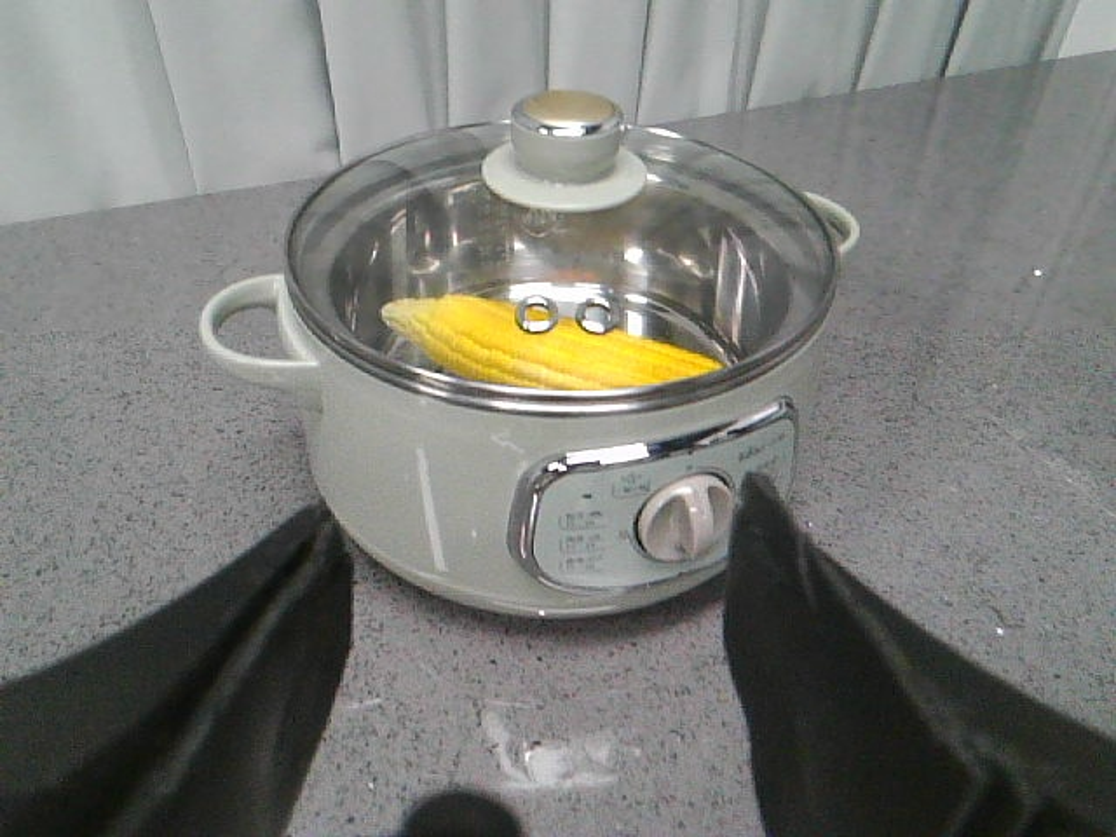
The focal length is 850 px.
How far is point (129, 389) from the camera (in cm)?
50.0
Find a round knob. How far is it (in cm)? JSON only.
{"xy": [684, 522], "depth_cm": 31.5}
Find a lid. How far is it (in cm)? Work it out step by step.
Pixel: (567, 213)
Edge pixels: (288, 251), (836, 251)
Apparent span = 836 - 288 = 548 px
Real span: about 23.0 cm
Depth = focal length * real span / apparent span = 850 * 23.0 / 548 = 35.7 cm
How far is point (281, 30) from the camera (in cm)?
64.2
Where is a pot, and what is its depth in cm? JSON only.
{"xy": [525, 501], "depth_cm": 30.5}
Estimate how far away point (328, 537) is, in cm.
10.5
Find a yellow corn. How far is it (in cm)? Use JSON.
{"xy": [471, 335], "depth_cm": 40.0}
